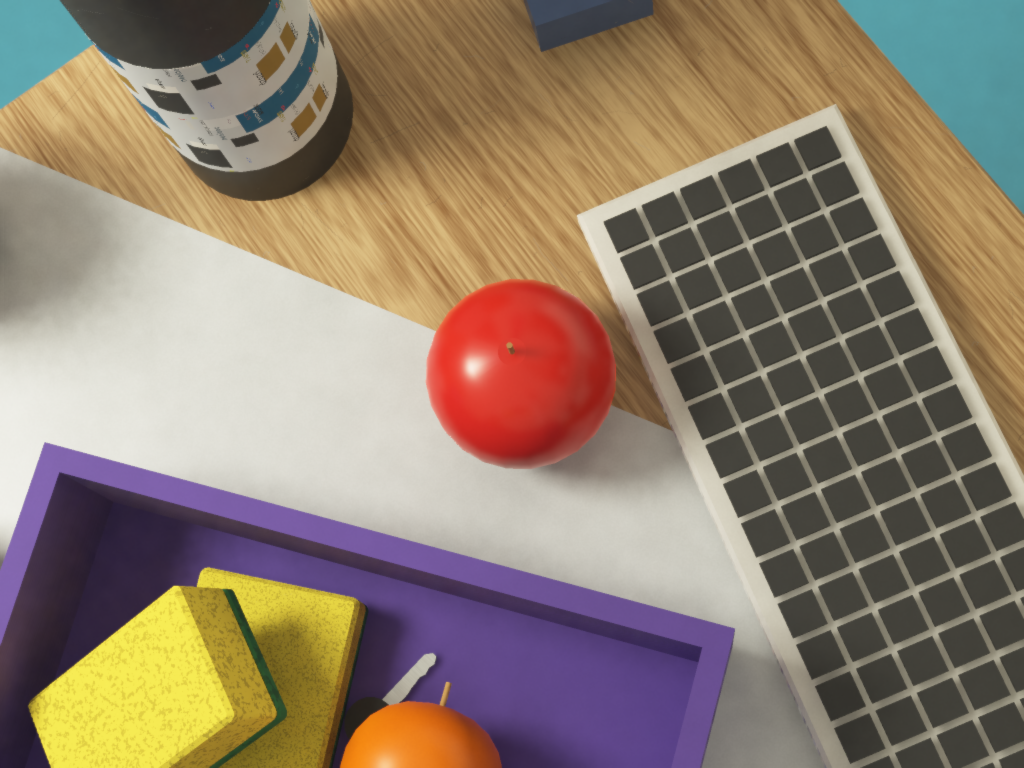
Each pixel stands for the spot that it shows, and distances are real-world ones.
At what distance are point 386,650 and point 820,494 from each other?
0.203 meters

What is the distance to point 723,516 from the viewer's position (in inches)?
31.00

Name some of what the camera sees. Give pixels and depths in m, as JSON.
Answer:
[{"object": "sponge", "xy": [163, 690], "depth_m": 0.725}]

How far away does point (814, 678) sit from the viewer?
0.764 m

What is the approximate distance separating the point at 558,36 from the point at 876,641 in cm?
31.8

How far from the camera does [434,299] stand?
2.759ft

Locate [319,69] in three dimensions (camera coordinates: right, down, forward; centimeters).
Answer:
(-8.5, -13.9, 79.6)

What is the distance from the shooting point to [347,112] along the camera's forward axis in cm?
85.5

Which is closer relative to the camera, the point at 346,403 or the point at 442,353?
the point at 442,353

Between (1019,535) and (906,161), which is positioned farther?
(906,161)

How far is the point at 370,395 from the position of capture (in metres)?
0.832

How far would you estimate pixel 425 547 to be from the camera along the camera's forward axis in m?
0.736

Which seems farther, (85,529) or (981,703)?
(85,529)

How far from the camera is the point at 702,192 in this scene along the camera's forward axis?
2.693 feet

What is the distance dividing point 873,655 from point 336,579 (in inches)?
9.39

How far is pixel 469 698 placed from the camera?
79.1cm

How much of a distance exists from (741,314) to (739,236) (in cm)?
3.7

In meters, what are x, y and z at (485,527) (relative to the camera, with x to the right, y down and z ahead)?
(-0.012, 0.065, 0.811)
